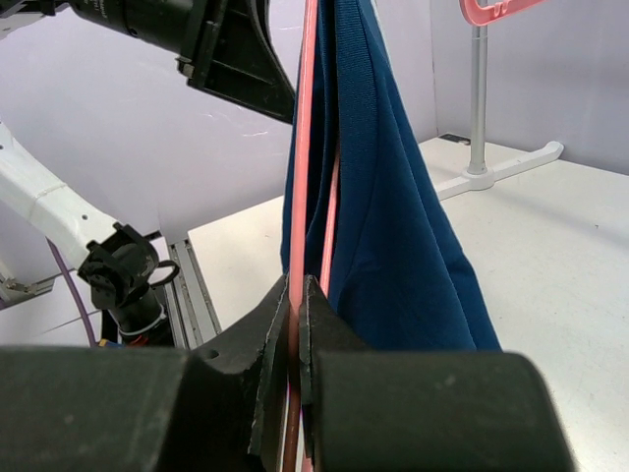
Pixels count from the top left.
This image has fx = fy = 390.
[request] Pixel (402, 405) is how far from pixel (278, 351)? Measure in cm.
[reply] 4.8
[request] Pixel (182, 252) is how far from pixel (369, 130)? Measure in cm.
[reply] 68.6
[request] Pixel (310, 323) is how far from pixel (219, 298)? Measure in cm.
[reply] 52.0
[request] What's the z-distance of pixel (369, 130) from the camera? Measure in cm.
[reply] 14.5
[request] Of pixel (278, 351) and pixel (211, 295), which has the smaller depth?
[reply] pixel (278, 351)
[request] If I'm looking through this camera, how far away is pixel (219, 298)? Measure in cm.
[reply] 59.1
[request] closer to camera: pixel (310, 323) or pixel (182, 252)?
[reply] pixel (310, 323)
